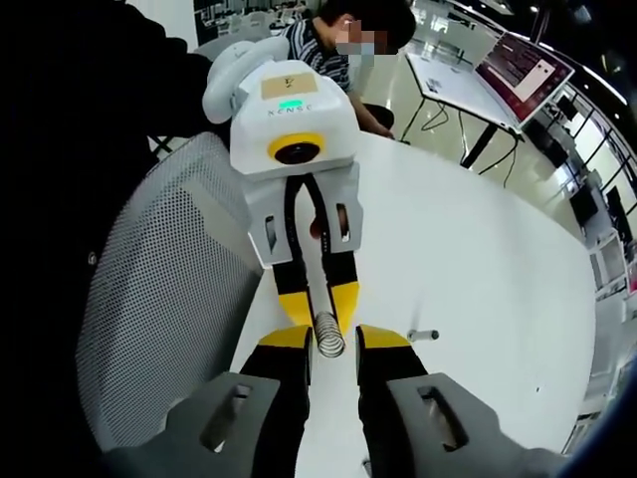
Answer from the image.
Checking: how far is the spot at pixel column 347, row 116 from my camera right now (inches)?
3.1 inches
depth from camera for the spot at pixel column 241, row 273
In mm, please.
262 millimetres
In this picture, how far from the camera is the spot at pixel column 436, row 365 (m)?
0.218 metres
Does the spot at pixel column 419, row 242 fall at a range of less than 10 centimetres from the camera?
nope
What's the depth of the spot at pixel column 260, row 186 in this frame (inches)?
5.3 inches
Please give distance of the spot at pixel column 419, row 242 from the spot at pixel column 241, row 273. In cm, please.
26.3 centimetres
